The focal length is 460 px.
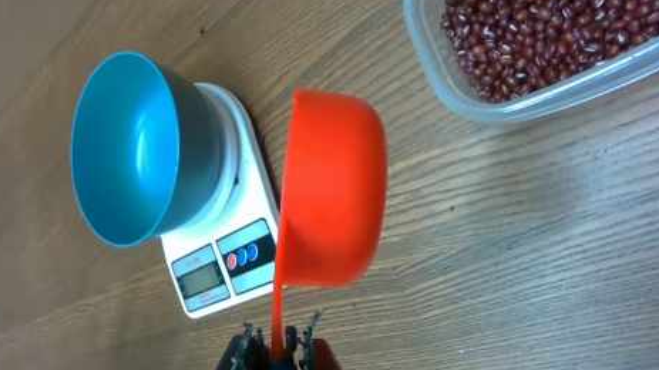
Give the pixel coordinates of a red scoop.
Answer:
[332, 194]

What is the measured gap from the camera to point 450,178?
0.333 m

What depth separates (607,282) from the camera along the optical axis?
28.0cm

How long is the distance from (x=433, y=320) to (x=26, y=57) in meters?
0.680

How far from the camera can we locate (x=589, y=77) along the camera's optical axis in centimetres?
22.4

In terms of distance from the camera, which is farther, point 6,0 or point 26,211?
point 26,211

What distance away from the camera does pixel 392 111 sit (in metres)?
0.358

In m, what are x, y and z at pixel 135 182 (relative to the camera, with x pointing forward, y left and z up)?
(0.455, 0.197, 0.002)

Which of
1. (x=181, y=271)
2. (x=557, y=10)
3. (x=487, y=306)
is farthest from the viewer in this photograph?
(x=181, y=271)

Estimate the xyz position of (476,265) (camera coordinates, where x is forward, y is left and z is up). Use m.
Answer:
(0.322, -0.099, -0.055)

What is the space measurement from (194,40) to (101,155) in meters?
0.155

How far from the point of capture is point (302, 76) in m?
0.405

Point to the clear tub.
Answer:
(468, 96)

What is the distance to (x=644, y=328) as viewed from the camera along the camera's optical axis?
0.271m

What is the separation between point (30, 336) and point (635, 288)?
2.604ft

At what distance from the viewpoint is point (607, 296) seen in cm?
28.0

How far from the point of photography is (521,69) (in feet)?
0.867

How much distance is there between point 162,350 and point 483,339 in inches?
14.11

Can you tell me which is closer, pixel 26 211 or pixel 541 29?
pixel 541 29

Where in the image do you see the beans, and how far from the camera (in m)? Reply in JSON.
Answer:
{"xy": [570, 10], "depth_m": 0.252}
